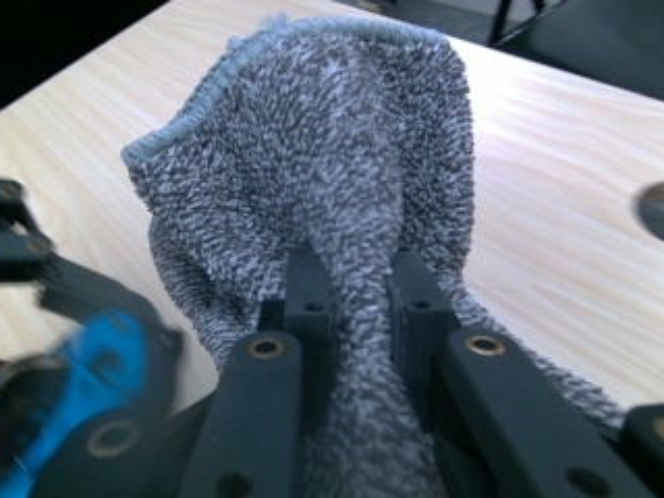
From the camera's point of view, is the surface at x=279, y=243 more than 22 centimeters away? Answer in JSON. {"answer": false}
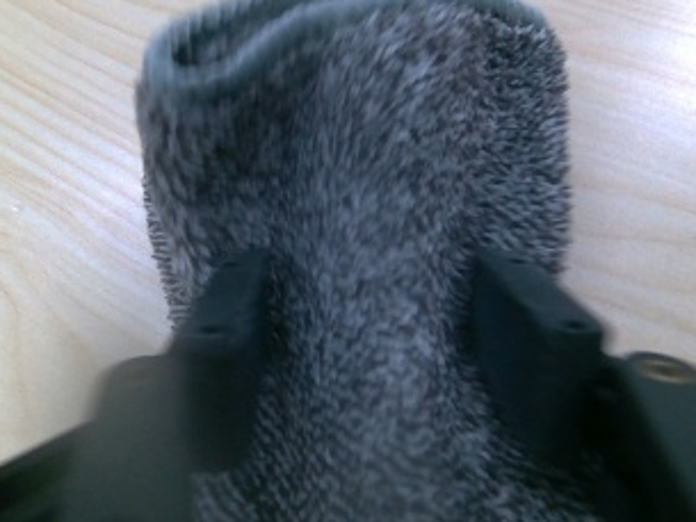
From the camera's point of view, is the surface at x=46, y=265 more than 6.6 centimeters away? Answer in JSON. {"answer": true}
